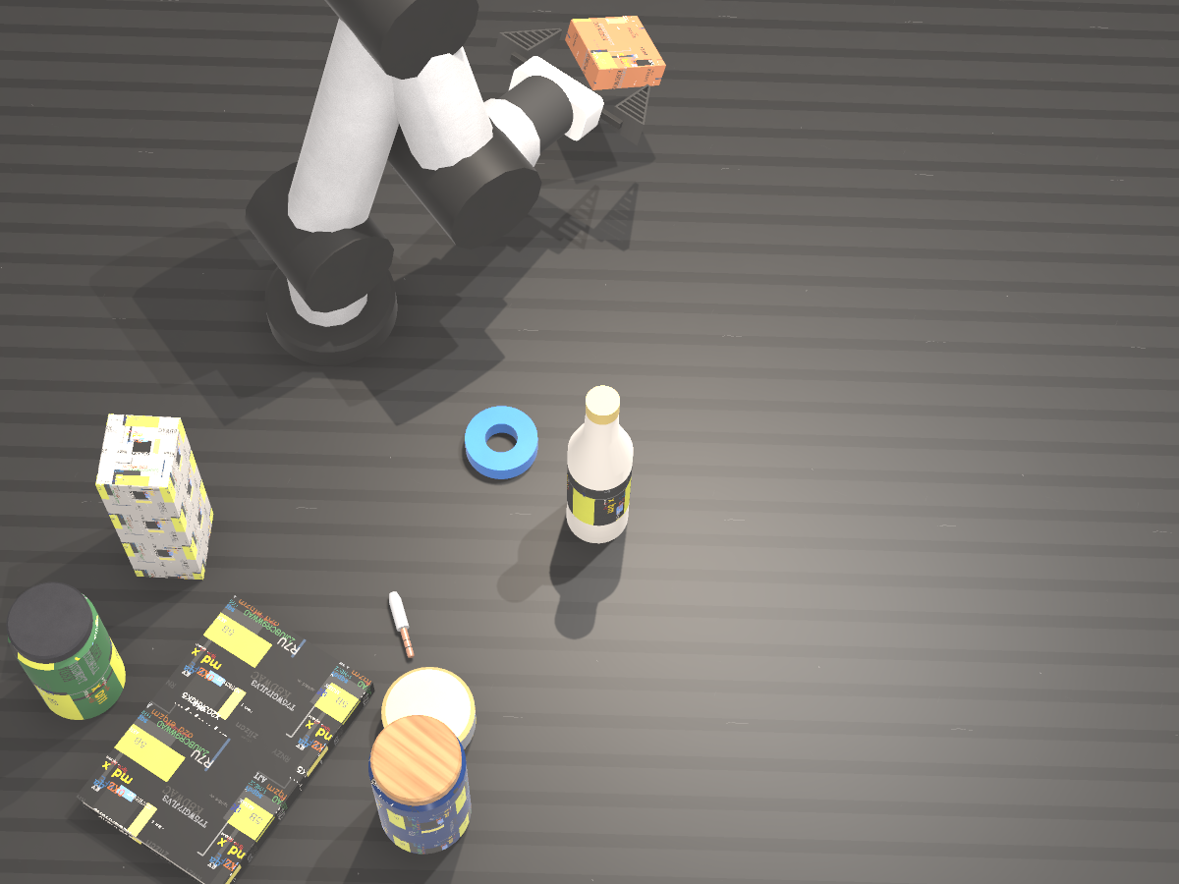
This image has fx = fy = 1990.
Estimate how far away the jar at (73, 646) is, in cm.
164.0
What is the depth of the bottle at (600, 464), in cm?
180.6
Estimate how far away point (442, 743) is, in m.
1.668
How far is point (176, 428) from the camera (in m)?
1.749
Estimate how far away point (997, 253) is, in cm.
208.5
